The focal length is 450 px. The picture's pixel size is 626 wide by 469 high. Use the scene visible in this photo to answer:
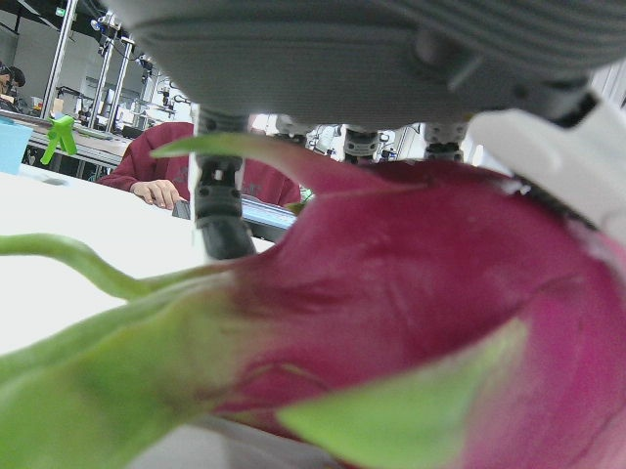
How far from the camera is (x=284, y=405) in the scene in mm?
104

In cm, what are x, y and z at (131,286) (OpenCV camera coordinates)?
(-5.2, 1.5, 12.8)

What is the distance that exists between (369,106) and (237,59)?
28 mm

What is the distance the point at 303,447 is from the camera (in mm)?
126

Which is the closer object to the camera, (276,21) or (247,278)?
(276,21)

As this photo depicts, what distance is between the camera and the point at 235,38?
0.255 feet

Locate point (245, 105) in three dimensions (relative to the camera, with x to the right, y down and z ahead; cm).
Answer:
(-1.5, -2.7, 9.7)

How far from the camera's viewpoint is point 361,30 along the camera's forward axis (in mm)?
73

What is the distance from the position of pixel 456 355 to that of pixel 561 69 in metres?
0.06

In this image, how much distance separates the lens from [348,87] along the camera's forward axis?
0.09 metres

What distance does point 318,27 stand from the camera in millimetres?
74

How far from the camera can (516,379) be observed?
100mm

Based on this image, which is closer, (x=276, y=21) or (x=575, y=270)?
(x=276, y=21)

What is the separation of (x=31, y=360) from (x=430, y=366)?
8.7 centimetres

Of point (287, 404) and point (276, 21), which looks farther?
point (287, 404)

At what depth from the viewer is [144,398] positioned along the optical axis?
0.10 metres

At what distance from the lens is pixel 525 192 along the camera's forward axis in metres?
0.11

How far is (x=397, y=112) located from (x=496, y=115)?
2.0 cm

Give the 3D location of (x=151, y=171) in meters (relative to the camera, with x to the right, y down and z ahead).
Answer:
(-0.480, -0.180, 1.329)

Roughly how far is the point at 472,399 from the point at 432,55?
0.07 metres

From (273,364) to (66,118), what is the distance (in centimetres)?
106.2
